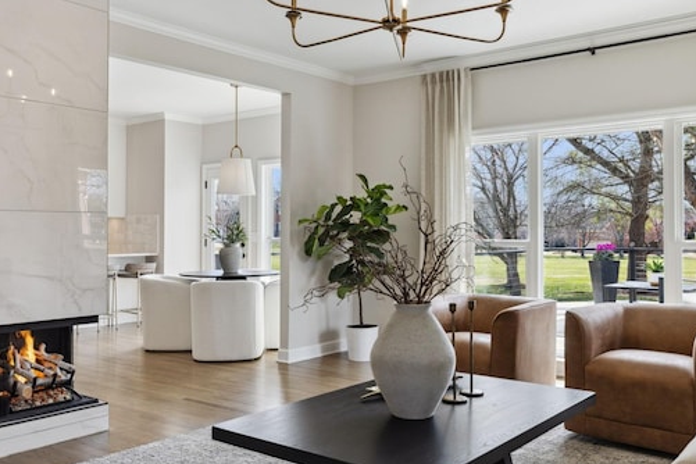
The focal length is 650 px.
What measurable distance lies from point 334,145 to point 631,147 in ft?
9.01

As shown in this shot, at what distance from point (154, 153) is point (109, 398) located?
4841 mm

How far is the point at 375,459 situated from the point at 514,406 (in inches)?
34.2

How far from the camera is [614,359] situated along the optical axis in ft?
11.9

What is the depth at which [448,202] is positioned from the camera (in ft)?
19.5

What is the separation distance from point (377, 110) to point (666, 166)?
277cm

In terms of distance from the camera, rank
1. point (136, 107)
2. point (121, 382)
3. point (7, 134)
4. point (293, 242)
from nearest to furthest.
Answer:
point (7, 134), point (121, 382), point (293, 242), point (136, 107)

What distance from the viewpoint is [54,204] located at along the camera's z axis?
3.74 meters

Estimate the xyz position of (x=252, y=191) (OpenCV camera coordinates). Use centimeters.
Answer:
(-103, -44, 705)

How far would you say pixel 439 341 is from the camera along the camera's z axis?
2427 mm

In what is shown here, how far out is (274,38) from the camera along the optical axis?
5329 mm

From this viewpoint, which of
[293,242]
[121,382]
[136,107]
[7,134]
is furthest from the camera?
[136,107]

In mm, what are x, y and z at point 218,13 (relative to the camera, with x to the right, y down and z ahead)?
(-925, -1567, 4723)

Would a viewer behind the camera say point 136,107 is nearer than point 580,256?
No

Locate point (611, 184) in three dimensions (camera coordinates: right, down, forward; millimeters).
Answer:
(2149, -390, 5318)

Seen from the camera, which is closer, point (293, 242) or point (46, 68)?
point (46, 68)

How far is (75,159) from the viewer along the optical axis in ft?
12.6

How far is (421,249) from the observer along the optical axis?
6.28 metres

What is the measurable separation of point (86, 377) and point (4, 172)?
7.74 ft

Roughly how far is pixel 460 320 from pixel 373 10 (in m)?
2.34

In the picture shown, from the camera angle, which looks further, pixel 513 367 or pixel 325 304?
pixel 325 304

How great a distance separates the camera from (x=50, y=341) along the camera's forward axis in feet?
13.0

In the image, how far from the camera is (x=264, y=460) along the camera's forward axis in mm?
3330
